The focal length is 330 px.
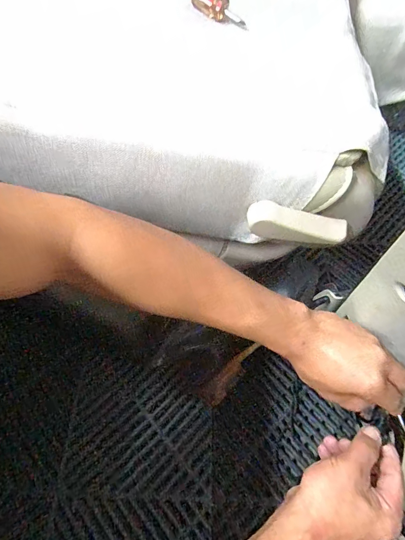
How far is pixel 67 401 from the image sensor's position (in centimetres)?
43.3

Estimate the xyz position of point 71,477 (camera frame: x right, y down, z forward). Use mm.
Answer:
(-165, 260, 428)

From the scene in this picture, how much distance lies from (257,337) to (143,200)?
182 millimetres

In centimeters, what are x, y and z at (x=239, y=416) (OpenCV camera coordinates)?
(5.0, 19.9, 46.4)

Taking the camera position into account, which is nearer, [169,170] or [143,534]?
[169,170]

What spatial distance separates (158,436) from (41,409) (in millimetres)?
154

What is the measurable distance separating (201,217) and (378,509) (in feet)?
1.044

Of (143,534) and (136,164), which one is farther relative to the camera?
(143,534)

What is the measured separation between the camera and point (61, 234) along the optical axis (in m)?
0.233

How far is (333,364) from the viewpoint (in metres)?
0.321

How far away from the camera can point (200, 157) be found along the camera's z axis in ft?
1.010

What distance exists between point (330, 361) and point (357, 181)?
183mm

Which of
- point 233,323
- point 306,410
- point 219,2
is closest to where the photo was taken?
point 233,323

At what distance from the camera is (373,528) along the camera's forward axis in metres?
0.298

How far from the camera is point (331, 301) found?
41.8 cm

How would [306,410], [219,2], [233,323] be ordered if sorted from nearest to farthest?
[233,323], [219,2], [306,410]

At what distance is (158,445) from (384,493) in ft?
0.866

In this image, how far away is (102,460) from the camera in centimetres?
43.9

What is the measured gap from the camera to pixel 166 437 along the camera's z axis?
1.496 feet

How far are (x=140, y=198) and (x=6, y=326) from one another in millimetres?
213

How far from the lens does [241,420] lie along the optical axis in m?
0.463

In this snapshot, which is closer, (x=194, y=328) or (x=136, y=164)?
(x=136, y=164)

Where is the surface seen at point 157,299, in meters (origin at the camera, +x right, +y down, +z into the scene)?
(-0.039, 0.024, 0.284)
